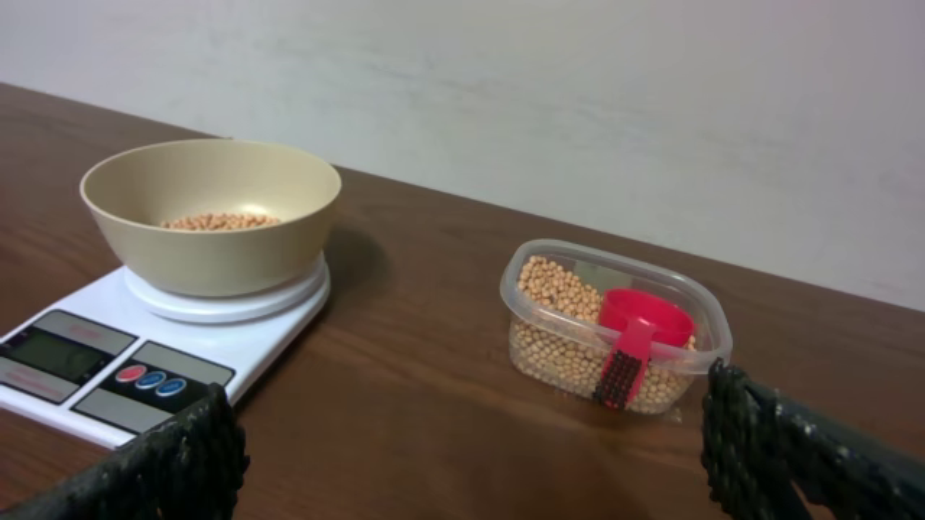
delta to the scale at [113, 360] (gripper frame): left: 211mm; down: 103mm; forward: 158mm
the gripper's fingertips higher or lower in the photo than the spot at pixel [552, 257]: lower
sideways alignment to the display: left: 252mm
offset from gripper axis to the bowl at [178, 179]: left: 229mm; down: 28mm
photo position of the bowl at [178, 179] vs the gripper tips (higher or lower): higher
